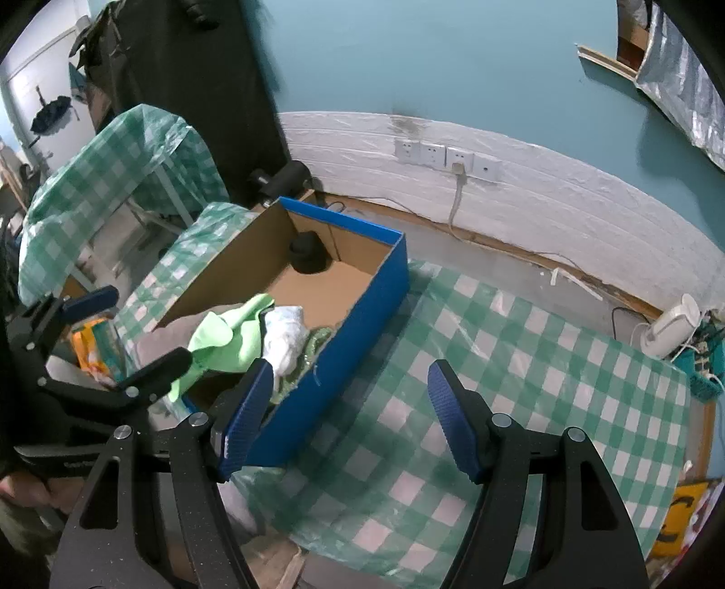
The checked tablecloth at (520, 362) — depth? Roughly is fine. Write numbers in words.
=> Three hundred fourteen millimetres
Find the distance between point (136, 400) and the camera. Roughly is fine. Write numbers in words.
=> Ninety-five millimetres
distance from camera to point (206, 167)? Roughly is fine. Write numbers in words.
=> Five hundred ninety-one millimetres
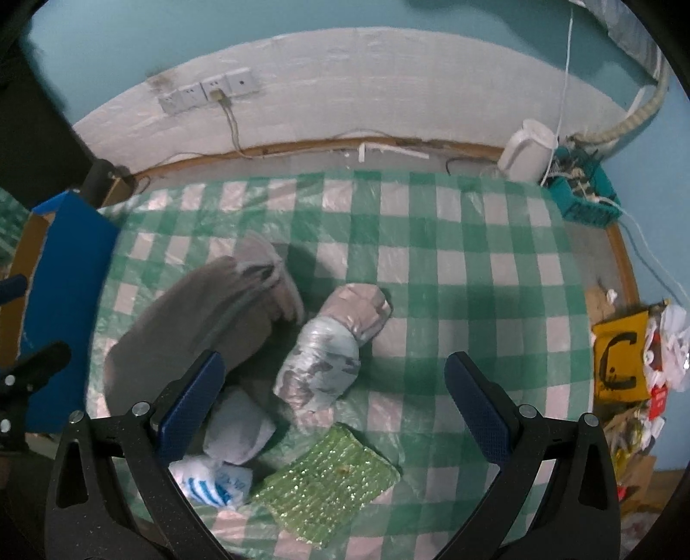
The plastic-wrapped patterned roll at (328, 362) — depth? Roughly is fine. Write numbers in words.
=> One hundred eighty-five millimetres
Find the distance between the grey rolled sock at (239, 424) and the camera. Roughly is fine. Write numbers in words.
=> One hundred seventy-one millimetres
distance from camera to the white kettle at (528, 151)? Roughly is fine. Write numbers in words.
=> Four hundred ninety-five millimetres
